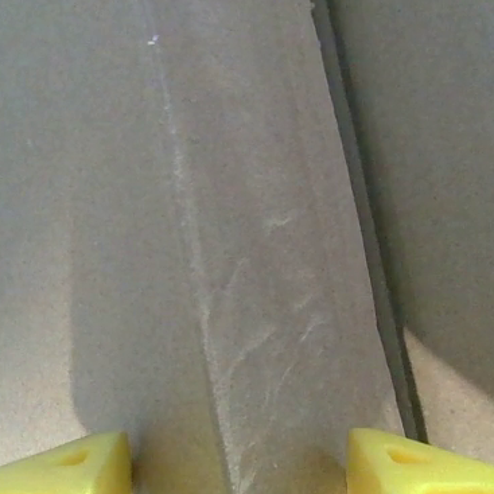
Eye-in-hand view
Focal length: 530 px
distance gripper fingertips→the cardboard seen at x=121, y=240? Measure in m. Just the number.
0.044
